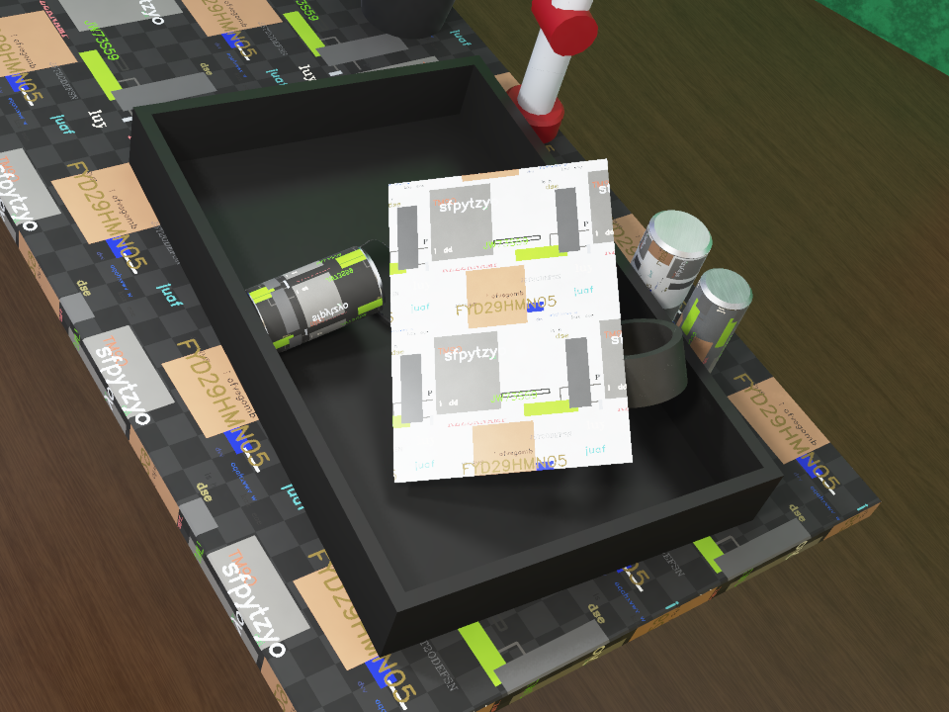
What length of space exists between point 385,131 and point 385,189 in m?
0.09

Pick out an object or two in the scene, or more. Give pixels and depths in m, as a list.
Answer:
- can (318, 298): 1.288 m

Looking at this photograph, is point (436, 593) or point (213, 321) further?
point (213, 321)

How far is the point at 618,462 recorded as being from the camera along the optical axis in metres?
1.22

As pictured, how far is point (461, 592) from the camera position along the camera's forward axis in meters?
1.13

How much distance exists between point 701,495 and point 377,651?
0.32 meters

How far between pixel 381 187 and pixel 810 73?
2267 mm

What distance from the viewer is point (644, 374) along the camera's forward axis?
4.110 ft

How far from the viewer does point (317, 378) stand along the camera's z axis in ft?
4.33

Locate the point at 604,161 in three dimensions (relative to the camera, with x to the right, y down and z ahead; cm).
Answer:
(12.2, -18.2, 132.1)

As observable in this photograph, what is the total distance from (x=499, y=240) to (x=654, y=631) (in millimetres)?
1213

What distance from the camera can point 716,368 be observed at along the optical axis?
4.781ft

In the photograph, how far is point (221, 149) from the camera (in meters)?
1.48

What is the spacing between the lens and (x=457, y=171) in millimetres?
1552

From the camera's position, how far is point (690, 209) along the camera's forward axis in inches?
120.60

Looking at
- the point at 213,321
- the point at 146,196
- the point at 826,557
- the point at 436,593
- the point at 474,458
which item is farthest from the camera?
the point at 826,557

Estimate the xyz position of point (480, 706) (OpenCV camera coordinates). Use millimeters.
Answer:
(5, 285, 1148)

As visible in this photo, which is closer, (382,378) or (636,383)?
(636,383)
